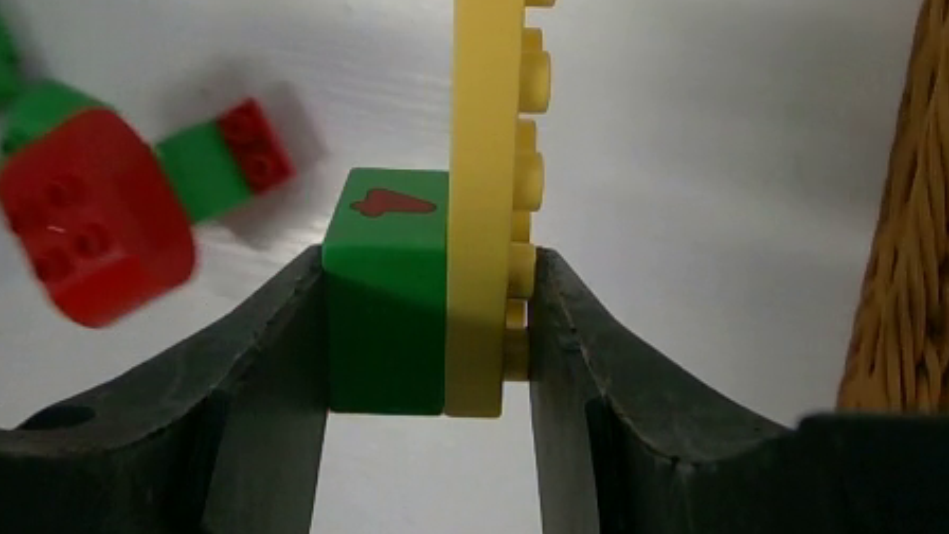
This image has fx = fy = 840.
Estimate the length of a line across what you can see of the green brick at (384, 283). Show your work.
True size: about 4.5 cm
Opposite edges: (382, 414), (386, 170)
Apparent size = sqrt((386 - 382)^2 + (414 - 170)^2) = 244 px
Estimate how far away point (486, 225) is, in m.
0.12
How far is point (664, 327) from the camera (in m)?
0.28
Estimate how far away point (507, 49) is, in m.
0.12
